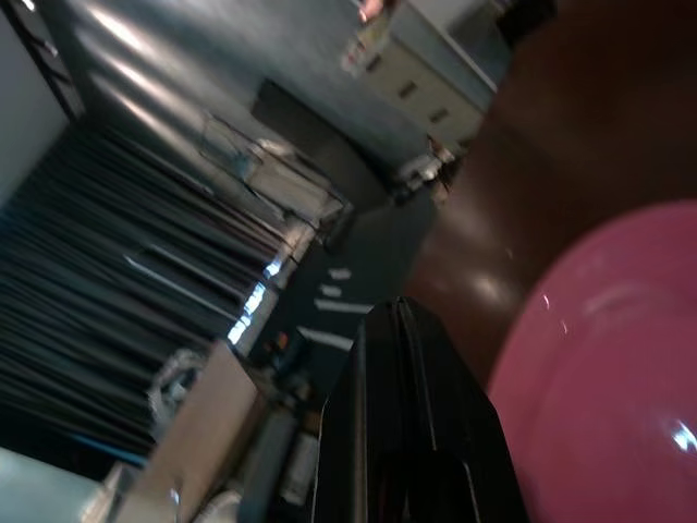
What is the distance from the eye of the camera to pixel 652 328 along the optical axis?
19.5 cm

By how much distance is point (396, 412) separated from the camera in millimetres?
68

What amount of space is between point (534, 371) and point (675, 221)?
0.10 m

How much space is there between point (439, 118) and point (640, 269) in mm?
1200

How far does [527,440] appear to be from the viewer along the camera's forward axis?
219mm

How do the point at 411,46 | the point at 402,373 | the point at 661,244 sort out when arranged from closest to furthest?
1. the point at 402,373
2. the point at 661,244
3. the point at 411,46

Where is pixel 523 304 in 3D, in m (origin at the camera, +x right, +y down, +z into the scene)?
(0.109, 0.033, 0.275)

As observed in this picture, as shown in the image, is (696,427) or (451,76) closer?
(696,427)

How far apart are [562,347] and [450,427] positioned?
0.633 ft

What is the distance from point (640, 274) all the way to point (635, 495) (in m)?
0.10

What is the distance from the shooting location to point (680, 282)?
0.634 feet

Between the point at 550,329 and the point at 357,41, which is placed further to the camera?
the point at 357,41

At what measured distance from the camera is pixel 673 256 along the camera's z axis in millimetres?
201

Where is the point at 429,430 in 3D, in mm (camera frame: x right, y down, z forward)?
(12, 27, 66)

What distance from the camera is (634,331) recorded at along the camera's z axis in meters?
0.20

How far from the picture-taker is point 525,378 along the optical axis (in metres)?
0.24

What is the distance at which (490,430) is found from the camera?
0.07 m

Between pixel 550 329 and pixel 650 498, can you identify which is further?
pixel 550 329

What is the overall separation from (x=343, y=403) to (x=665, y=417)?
16.4 cm

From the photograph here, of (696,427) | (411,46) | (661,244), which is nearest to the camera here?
(696,427)

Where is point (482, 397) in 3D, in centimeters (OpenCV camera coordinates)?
(2.3, 2.5, 7.4)

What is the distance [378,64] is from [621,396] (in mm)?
1215

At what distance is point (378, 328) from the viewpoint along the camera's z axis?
3.37 inches
